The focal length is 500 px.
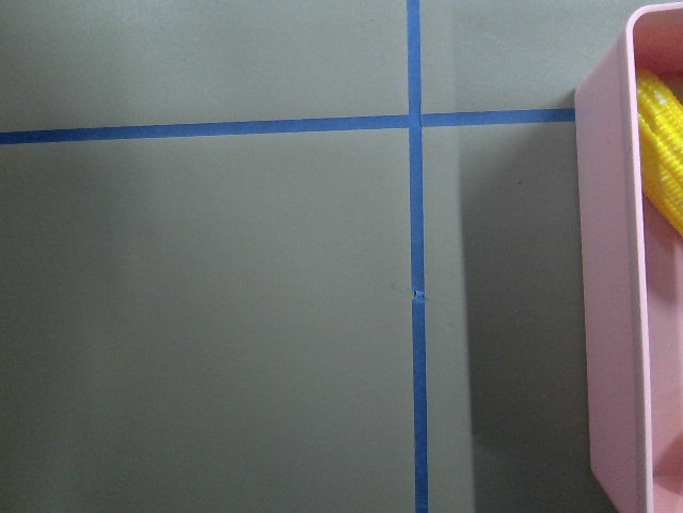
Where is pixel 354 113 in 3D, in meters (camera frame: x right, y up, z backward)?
(0.010, 0.113, -0.386)

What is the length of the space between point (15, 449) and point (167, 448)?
133 mm

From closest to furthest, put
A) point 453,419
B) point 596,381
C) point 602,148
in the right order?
point 602,148, point 596,381, point 453,419

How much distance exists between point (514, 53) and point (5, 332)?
1.533ft

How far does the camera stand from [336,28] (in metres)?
0.386

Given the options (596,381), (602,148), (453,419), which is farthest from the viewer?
(453,419)

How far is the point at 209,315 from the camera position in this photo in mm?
400

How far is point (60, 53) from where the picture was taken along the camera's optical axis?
40.4cm

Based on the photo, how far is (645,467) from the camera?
27.6cm

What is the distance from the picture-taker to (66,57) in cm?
40.4

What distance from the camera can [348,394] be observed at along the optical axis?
1.285 feet

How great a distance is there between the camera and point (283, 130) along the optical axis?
1.283ft

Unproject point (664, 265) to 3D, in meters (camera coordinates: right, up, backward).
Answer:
(0.238, -0.005, -0.365)

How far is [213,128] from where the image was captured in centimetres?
39.5

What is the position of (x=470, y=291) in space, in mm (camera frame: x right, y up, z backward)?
(99, -24, -382)

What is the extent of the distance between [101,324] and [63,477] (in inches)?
5.25

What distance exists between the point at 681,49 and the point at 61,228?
47.3cm

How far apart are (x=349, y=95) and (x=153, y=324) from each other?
241mm

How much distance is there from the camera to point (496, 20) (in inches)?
14.79

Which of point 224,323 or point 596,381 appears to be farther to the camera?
point 224,323

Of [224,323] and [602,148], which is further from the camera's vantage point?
[224,323]

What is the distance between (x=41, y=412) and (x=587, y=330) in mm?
442

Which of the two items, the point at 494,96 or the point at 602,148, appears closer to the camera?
the point at 602,148
